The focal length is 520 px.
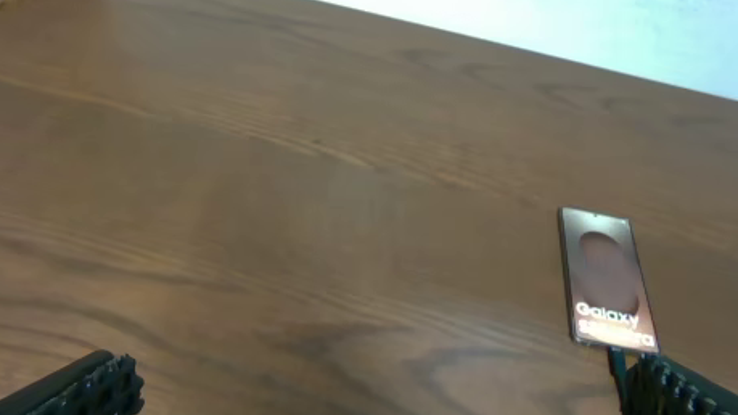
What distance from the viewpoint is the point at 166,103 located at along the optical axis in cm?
58.5

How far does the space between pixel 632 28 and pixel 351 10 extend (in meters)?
0.41

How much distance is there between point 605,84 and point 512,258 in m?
0.40

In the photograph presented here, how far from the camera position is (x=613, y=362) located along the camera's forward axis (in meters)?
0.44

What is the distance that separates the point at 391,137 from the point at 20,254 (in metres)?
0.37

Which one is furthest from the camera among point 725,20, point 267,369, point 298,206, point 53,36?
point 725,20

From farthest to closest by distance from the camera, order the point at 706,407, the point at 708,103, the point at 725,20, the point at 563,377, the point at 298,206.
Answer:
the point at 708,103 > the point at 725,20 > the point at 298,206 > the point at 563,377 > the point at 706,407

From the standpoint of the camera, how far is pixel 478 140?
623 mm

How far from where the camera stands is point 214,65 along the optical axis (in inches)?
25.47

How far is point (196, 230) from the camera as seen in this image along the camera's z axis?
47.1 centimetres

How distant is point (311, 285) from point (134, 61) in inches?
14.94

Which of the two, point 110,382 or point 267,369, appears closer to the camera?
point 110,382

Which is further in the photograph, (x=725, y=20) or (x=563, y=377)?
(x=725, y=20)

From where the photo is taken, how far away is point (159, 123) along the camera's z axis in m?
0.56

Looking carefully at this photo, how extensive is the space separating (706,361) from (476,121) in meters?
0.35

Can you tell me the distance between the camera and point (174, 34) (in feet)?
2.24

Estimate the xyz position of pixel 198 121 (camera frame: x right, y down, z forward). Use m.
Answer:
(-0.185, -0.094, 0.572)

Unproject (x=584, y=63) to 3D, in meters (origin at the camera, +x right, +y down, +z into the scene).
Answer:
(0.333, -0.222, 0.791)

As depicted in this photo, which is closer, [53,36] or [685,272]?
[685,272]

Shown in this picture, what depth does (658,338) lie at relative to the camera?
463 millimetres

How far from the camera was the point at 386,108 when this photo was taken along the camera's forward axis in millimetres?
639

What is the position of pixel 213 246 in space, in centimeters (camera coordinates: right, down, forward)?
(-13.7, 3.4, 46.3)

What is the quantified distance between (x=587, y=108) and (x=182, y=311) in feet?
1.89
